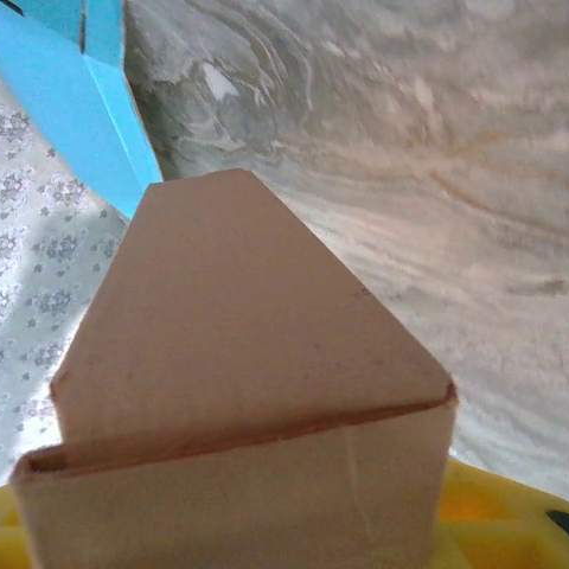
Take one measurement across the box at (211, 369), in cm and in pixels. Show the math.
Physical size ≈ 4.5 cm
Endpoints: (58, 369), (443, 369)
Size in the image = 443 - 58 = 385 px
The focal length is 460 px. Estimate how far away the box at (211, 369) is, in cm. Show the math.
Distance = focal length · physical size / size in the image = 460 · 4.5 / 385 = 5.4 cm
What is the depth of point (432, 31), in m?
0.109
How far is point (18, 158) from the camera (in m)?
0.665
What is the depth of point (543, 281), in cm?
14.1
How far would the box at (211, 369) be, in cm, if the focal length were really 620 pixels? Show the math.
Distance = focal length · physical size / size in the image = 620 · 4.5 / 385 = 7.2 cm
